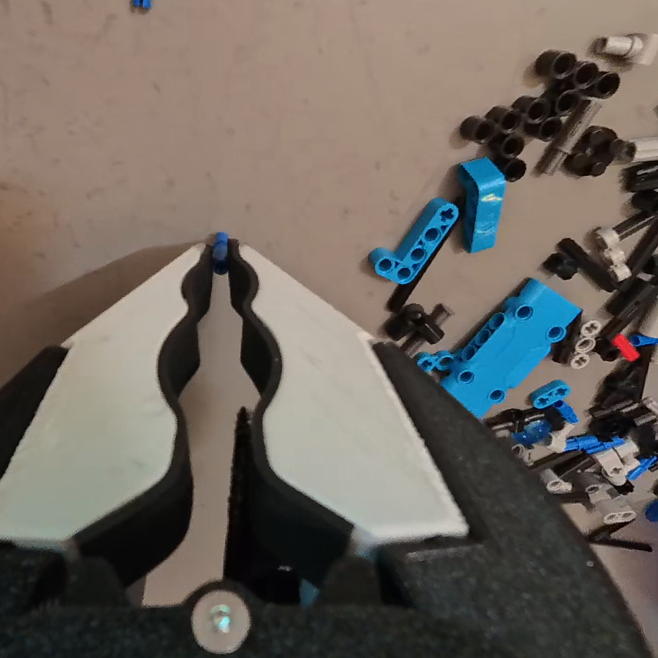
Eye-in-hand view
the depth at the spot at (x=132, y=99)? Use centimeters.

around 13.9 centimeters

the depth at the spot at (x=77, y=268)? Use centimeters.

around 16.2 centimeters

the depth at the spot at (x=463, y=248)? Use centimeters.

around 19.5 centimeters

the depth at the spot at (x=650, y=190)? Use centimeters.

around 19.5 centimeters

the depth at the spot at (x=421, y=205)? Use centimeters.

around 18.2 centimeters

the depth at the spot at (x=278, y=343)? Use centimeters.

around 9.6 centimeters

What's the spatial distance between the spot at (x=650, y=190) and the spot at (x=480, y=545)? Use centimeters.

around 17.0 centimeters

